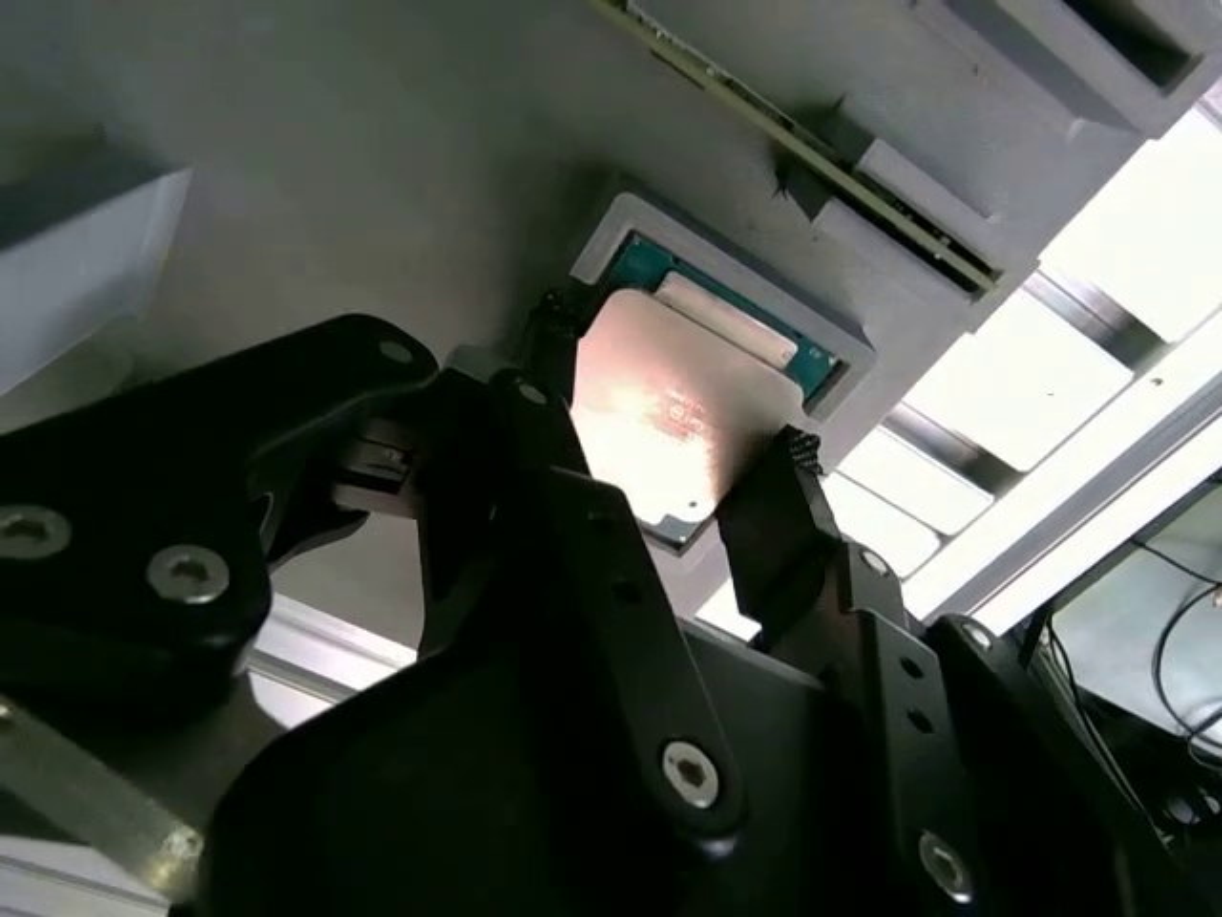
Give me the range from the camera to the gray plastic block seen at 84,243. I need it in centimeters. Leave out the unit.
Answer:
12.0
